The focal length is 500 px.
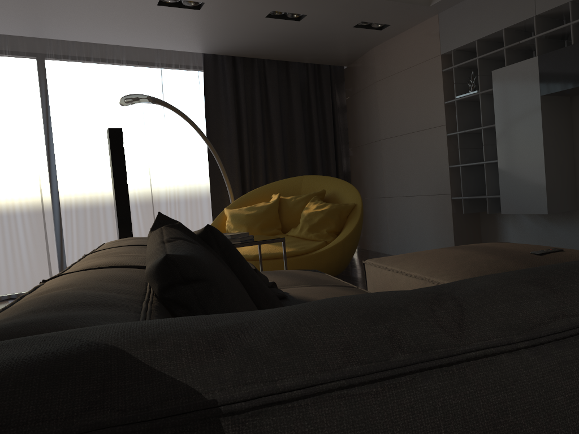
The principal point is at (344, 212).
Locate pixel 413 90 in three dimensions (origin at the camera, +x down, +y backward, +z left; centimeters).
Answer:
(-132, -539, -75)

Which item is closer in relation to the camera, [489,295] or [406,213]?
[489,295]

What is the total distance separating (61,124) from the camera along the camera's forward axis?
5.28 meters

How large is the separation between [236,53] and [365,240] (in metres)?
2.87

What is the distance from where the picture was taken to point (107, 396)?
38 cm

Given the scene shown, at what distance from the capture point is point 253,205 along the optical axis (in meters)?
4.63

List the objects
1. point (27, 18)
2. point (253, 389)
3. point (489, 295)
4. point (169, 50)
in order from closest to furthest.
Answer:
point (253, 389) < point (489, 295) < point (27, 18) < point (169, 50)

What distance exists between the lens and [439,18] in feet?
16.2

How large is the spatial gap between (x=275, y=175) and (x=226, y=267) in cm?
524

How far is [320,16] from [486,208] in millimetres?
2500

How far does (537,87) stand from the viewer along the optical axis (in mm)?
4030

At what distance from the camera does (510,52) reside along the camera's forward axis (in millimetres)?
4303

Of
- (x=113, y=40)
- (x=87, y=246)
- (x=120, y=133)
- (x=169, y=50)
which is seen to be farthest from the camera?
(x=169, y=50)

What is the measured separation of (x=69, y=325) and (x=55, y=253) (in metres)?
5.30

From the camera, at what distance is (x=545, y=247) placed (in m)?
2.70

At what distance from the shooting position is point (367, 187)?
21.3ft

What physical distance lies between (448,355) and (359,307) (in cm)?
11

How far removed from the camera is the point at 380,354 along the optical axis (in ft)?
1.50

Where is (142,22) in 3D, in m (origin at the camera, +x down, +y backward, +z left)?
(-1.73, -4.54, 1.84)

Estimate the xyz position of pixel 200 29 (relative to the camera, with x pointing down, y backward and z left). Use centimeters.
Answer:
(-178, -484, 140)

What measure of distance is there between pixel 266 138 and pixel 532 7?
3.51m

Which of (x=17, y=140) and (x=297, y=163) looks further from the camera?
(x=297, y=163)
